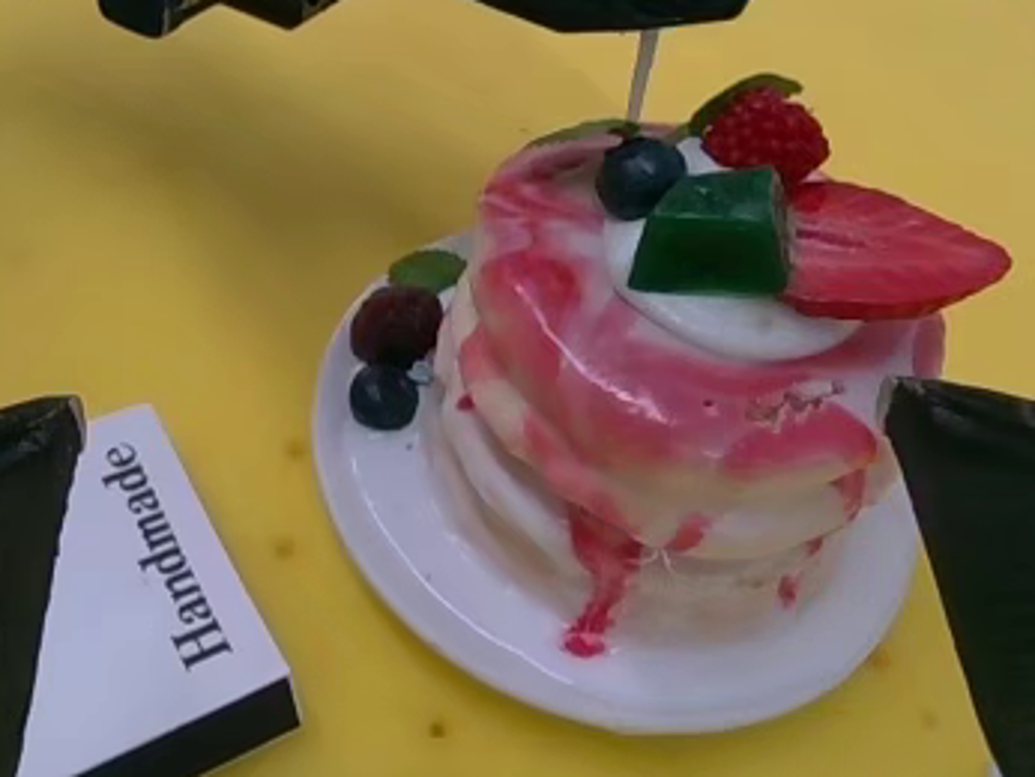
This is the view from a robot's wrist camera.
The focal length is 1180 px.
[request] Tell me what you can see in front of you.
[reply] A fruit-topped stack of pancakes with pink sauce sits on a white plate on a yellow surface, with a white box marked "Handmade" to the left and parts of a black gripper at the edges.
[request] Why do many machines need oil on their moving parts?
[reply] Oil reduces friction, so the parts move smoothly and wear out more slowly.
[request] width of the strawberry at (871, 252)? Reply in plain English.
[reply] For the strawberry at (871, 252), the width is 32 mm.
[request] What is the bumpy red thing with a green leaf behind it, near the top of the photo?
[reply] A raspberry
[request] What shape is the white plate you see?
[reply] Round
